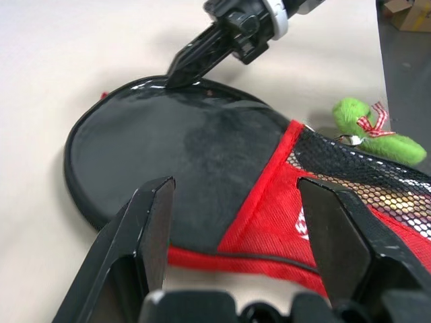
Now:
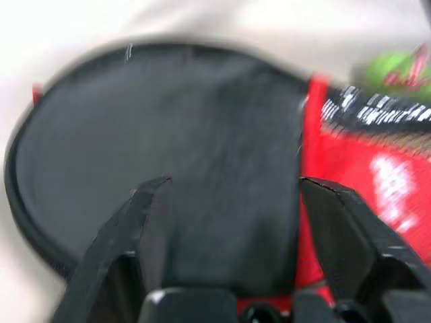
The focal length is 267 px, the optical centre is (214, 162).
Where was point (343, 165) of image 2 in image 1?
[291, 182]
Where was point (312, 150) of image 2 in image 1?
[268, 169]
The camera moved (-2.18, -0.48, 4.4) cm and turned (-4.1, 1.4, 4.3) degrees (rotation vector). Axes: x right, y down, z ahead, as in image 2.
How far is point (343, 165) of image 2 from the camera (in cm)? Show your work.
Match in image 1: (291, 182)
Lens distortion: small
With the camera's turn undone = (291, 182) rotated by (4.1, -1.4, -4.3) degrees = (284, 157)
Disparity in x = 284 − 343 = -59 px
Pixels from centre = 284 − 214 = 70 px
Depth = (focal length × move right − pixels from centre × move ahead) / disparity = (267 × (-2.18) − 70 × 4.4) / (-59) = (-582.06 − 308) / (-59) = -890.06 / (-59) = 15.1 cm
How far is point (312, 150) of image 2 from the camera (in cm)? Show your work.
Match in image 1: (268, 169)
Lens distortion: small
With the camera's turn undone = (268, 169) rotated by (4.1, -1.4, -4.3) degrees = (261, 146)
Disparity in x = 261 − 312 = -51 px
Pixels from centre = 261 − 214 = 47 px
Depth = (focal length × move right − pixels from centre × move ahead) / disparity = (267 × (-2.18) − 47 × 4.4) / (-51) = (-582.06 − 206.8) / (-51) = -788.86 / (-51) = 15.5 cm
